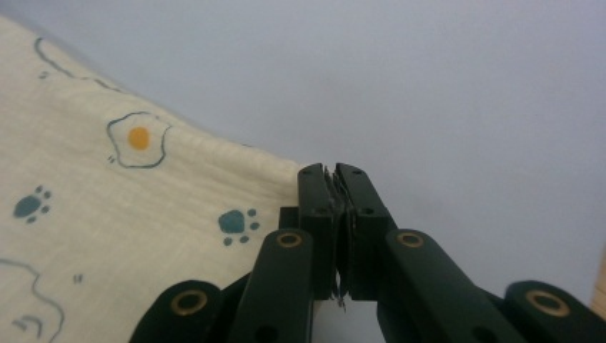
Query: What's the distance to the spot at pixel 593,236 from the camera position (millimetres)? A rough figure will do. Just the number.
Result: 134
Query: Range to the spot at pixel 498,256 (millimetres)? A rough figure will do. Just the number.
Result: 131
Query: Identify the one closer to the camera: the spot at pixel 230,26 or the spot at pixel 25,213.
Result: spot at pixel 25,213
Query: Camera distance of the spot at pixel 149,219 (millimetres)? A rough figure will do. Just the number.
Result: 121
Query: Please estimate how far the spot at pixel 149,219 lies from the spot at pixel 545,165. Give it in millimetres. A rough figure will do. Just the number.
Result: 181
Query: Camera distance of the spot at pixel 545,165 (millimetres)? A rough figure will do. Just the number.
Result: 150
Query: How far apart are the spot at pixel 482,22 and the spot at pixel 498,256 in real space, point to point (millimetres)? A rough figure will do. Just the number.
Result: 149
